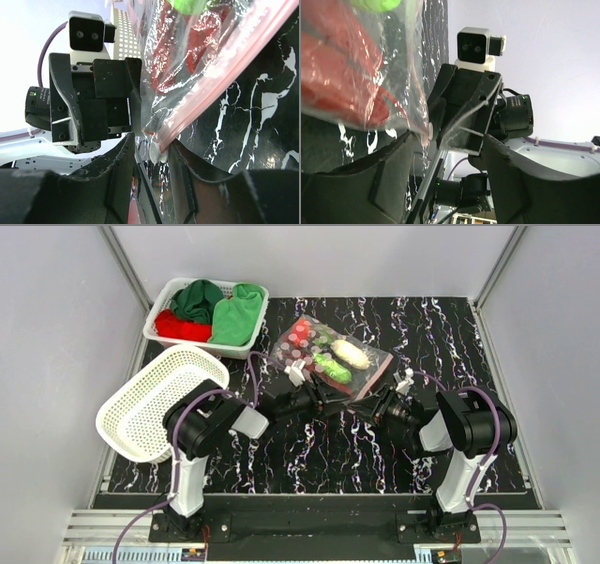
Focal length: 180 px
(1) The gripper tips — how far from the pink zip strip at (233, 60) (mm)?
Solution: 84 mm
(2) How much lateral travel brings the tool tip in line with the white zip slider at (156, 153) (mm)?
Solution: right by 6 mm
